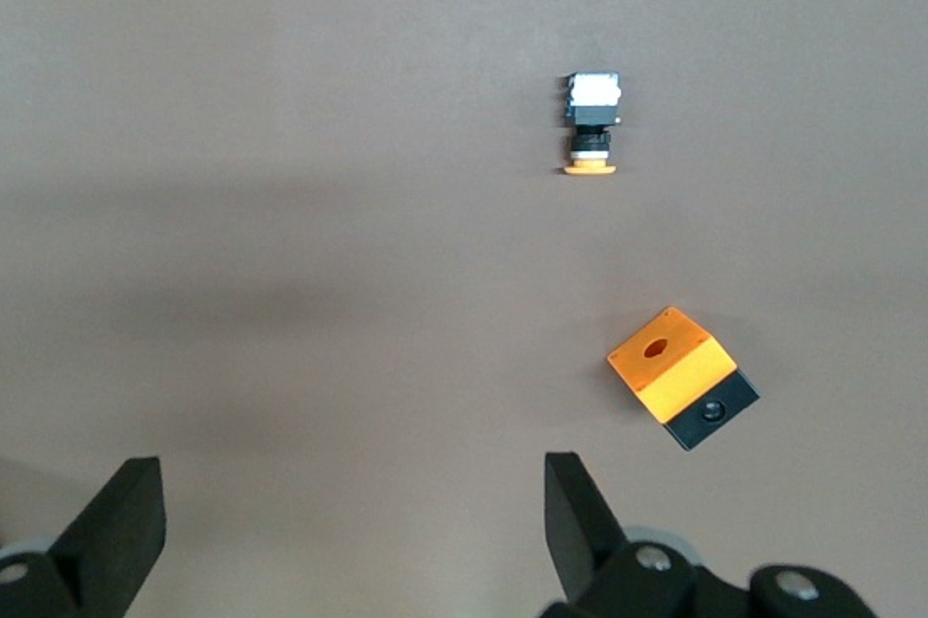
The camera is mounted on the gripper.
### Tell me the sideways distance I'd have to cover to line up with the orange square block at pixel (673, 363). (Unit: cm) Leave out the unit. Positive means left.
-22.2

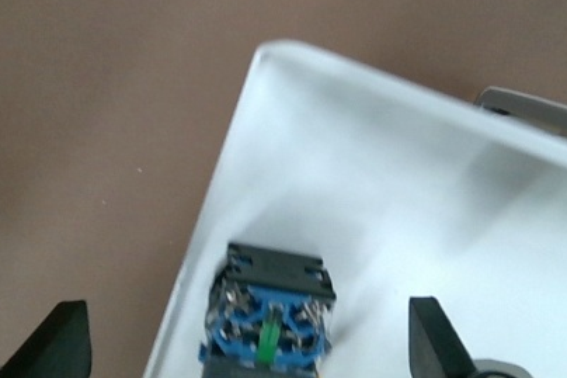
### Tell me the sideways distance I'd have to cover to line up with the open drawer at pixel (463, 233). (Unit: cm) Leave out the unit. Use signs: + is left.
-7.2

